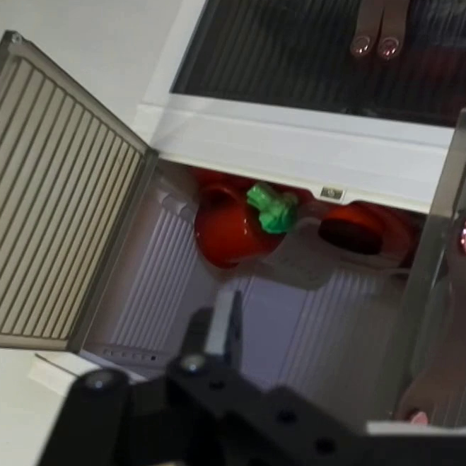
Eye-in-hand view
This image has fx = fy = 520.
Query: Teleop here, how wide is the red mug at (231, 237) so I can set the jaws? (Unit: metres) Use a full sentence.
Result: The width of the red mug at (231, 237) is 0.096 metres.
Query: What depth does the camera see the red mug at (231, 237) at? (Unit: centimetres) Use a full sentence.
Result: From the lens, the red mug at (231, 237) is about 62.3 centimetres away.
